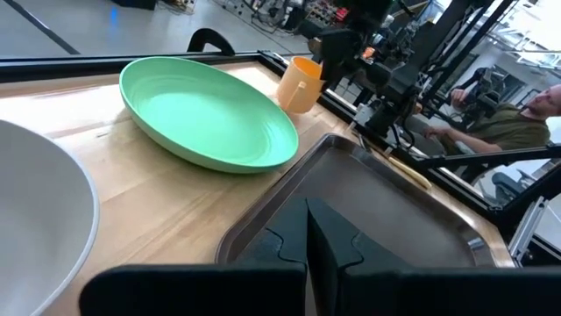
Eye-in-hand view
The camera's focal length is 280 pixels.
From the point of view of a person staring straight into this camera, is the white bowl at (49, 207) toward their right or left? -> right
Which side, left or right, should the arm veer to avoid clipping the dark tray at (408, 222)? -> left
